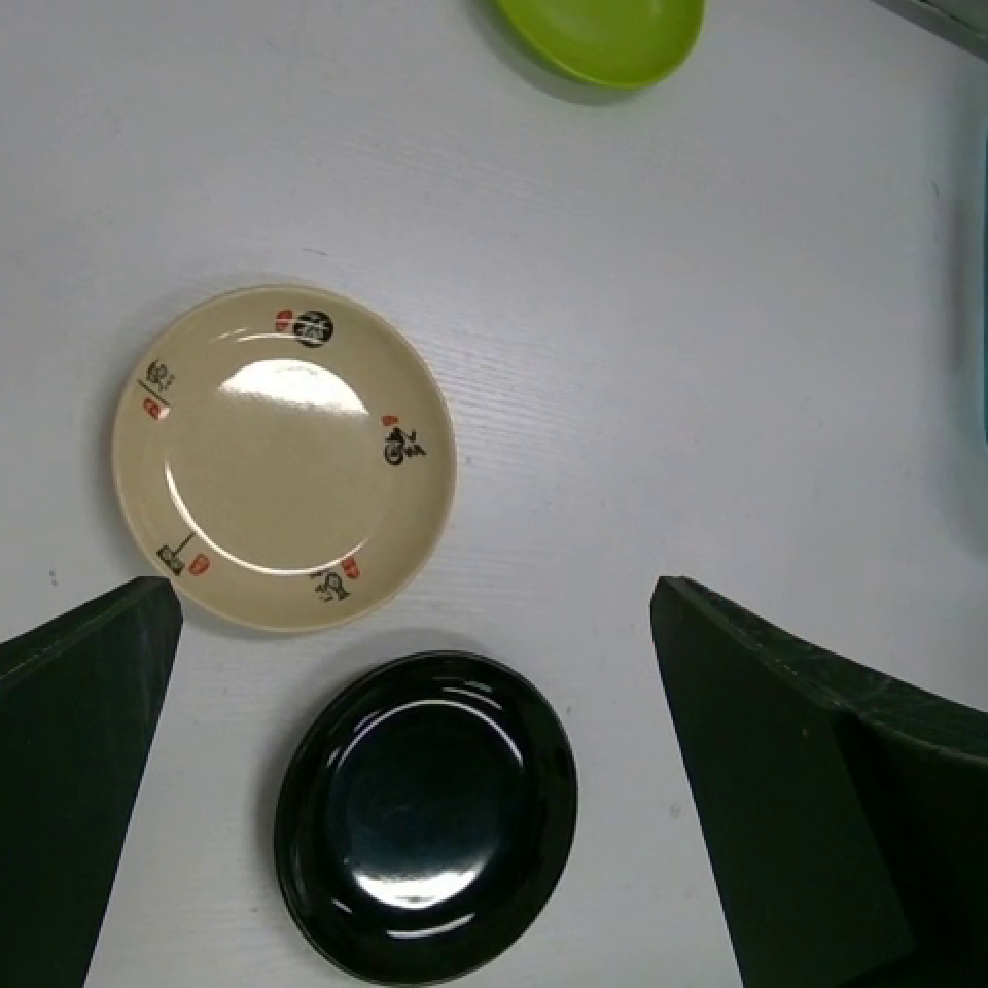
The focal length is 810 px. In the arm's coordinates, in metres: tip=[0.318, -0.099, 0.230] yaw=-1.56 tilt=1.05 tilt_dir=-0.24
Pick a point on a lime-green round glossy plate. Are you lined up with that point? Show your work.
Lime-green round glossy plate: pixel (612, 42)
Where the gripper would land, going straight down: (229, 592)
Offset right in the picture: about 0.199 m
Offset up in the picture: about 0.303 m
Picture right, in the arm's axes = (cos(yaw), sin(yaw)) = (cos(-1.56), sin(-1.56)) = (0.011, -1.000)
Picture up, in the arm's axes = (-sin(yaw), cos(yaw)) = (1.000, 0.011)
Move = offset right * picture right + offset up * picture up = 0.199 * (0.011, -1.000) + 0.303 * (1.000, 0.011) = (0.305, -0.196) m
New position = tip + move = (0.318, -0.099) + (0.305, -0.196) = (0.623, -0.295) m
Distance to move = sqrt(0.305^2 + (-0.196)^2) = 0.363 m
Lined up (within 0.02 m)? 0.363 >= 0.02, so no
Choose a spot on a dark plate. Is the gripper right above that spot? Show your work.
Dark plate: pixel (429, 791)
Where the gripper would land, going straight down: (229, 592)
Offset right in the picture: about 0.093 m
Offset up in the picture: about -0.092 m
Picture right, in the arm's axes = (cos(yaw), sin(yaw)) = (cos(-1.56), sin(-1.56)) = (0.011, -1.000)
Picture up, in the arm's axes = (-sin(yaw), cos(yaw)) = (1.000, 0.011)
Move = offset right * picture right + offset up * picture up = 0.093 * (0.011, -1.000) + (-0.092) * (1.000, 0.011) = (-0.091, -0.094) m
New position = tip + move = (0.318, -0.099) + (-0.091, -0.094) = (0.227, -0.193) m
Distance to move = sqrt((-0.091)^2 + (-0.094)^2) = 0.131 m
Lined up (within 0.02 m)? 0.131 >= 0.02, so no
